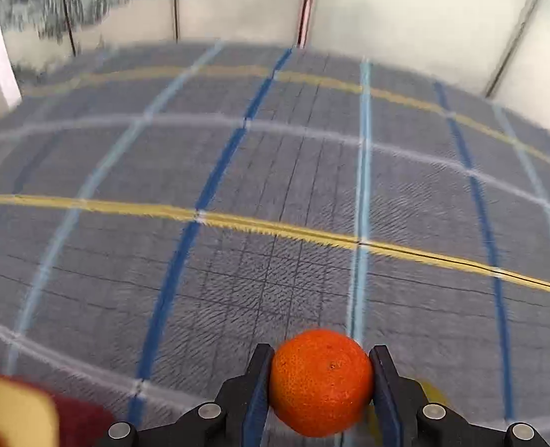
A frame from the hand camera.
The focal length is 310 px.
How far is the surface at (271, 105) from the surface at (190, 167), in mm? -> 107
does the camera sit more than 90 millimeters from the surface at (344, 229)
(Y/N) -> Y
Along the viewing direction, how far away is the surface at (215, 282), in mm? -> 167
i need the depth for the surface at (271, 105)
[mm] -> 282
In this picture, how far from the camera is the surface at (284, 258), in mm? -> 178
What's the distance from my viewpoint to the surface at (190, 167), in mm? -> 225
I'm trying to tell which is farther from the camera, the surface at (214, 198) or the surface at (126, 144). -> surface at (126, 144)
